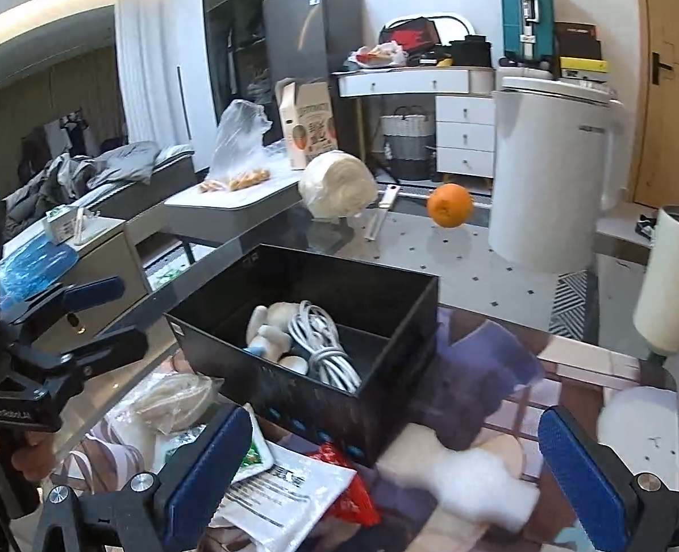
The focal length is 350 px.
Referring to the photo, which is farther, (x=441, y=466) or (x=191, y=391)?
(x=191, y=391)

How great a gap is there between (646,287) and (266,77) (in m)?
2.807

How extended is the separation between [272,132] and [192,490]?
152.3 cm

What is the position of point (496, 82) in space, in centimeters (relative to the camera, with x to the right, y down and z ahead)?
(77.7, -106.3, 151.7)

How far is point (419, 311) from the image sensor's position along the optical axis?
0.214 meters

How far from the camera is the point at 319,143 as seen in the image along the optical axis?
1264mm

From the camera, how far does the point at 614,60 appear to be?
1.289m

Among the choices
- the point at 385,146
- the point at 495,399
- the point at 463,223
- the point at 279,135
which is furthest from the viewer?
the point at 385,146

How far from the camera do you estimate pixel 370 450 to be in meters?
0.184

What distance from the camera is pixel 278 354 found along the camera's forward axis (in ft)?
0.927

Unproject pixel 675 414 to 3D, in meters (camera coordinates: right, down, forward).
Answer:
(0.257, 0.103, 0.158)

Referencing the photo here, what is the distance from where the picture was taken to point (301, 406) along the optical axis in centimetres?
19.2

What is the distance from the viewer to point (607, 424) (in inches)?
6.95

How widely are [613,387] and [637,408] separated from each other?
0.094ft

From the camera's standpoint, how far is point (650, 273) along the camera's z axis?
218 mm

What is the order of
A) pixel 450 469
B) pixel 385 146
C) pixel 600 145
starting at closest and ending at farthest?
pixel 450 469, pixel 600 145, pixel 385 146

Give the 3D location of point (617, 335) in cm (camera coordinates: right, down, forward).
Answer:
(26.0, 5.1, 25.0)

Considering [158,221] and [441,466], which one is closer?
[441,466]

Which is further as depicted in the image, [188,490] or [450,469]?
[450,469]

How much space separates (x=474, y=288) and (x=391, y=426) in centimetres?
20.0

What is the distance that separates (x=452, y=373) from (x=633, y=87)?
2300 millimetres

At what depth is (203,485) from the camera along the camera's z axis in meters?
0.072

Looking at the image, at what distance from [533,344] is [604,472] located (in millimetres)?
232
